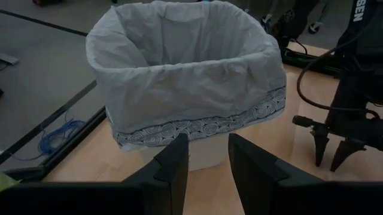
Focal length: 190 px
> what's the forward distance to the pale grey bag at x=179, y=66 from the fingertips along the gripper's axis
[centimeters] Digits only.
10.6
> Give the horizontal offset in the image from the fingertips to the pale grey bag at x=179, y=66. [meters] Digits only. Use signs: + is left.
+0.024
